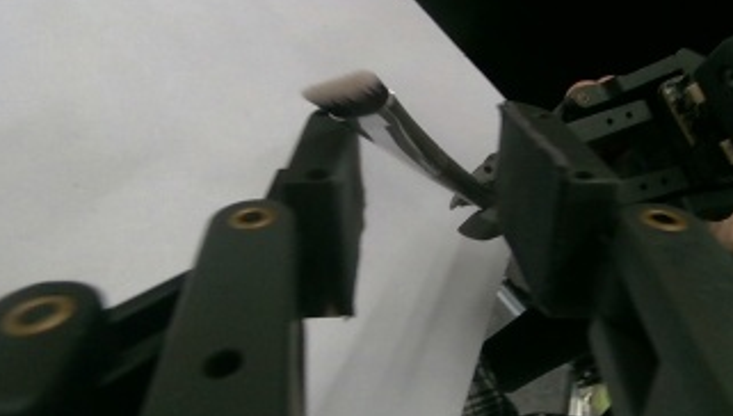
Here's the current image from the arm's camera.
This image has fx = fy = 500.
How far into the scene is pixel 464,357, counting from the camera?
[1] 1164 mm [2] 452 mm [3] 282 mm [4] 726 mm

[3] 282 mm

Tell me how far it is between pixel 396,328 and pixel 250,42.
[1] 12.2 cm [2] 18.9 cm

[2] 18.9 cm

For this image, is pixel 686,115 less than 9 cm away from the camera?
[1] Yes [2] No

[2] No

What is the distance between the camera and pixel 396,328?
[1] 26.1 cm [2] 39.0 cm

[1] 26.1 cm

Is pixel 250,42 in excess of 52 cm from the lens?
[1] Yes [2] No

[2] No

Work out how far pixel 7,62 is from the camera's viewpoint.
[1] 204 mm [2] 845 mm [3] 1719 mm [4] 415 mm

[1] 204 mm

